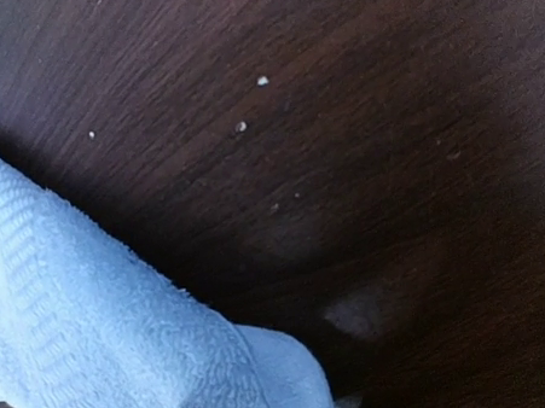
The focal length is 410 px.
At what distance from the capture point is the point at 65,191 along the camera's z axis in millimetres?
130

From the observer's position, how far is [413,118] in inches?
3.06

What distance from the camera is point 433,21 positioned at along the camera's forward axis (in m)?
0.07

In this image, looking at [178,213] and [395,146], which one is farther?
[178,213]

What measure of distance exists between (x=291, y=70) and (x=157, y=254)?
0.206 feet

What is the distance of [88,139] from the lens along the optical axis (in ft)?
0.40

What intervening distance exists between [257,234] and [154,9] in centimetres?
6.8

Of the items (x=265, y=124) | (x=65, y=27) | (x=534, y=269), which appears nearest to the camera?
(x=534, y=269)

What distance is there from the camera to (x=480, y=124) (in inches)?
2.83

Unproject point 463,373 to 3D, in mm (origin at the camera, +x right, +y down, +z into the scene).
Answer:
(43, 37, 79)

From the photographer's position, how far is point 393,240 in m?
0.08

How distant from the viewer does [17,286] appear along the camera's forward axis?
108 mm

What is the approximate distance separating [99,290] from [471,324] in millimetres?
88

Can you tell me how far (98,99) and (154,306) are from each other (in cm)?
6.7

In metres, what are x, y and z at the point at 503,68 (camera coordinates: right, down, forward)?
(0.045, -0.026, 0.068)

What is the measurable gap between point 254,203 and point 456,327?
5.4 centimetres

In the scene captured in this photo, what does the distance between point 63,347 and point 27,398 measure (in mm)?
33

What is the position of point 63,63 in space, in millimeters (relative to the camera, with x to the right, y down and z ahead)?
(-71, -49, 122)

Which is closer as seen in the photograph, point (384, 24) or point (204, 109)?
point (384, 24)

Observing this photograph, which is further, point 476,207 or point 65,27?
point 65,27

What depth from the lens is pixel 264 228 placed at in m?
0.10

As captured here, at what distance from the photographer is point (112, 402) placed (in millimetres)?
94

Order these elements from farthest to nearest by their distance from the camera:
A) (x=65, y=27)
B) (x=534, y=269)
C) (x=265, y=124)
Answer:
(x=65, y=27), (x=265, y=124), (x=534, y=269)
